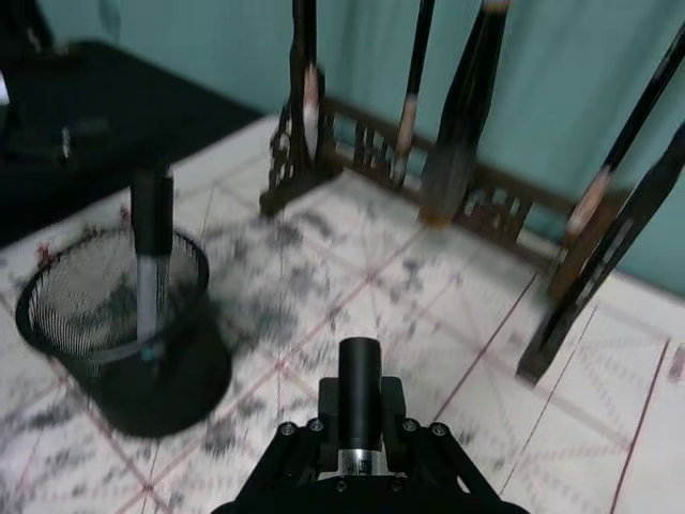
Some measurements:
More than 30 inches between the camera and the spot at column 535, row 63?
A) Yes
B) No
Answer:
B
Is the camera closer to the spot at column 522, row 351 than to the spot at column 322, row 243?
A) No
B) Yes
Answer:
B
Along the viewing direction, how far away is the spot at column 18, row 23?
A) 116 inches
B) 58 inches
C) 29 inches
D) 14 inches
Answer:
C
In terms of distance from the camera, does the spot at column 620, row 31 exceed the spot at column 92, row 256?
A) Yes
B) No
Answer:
A
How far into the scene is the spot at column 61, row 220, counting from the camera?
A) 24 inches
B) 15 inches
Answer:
B
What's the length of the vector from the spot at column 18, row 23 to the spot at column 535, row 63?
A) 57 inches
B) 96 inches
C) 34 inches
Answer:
C
